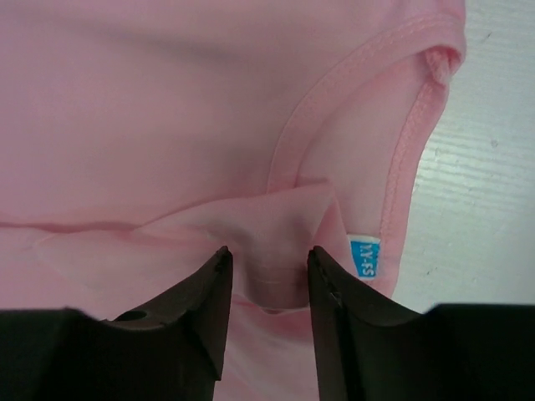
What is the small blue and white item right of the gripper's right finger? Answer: A clothing label
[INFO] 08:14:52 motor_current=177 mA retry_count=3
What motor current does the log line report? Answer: The log line reports a motor current of 177 mA.
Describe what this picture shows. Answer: A black two-fingered gripper is at a bunched-up fold of pink fabric with a small blue and white label, lying on a pale surface.
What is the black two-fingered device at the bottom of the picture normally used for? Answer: It is used for gripping and picking up objects.
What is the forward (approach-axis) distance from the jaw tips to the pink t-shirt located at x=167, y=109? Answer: ~6.5 cm
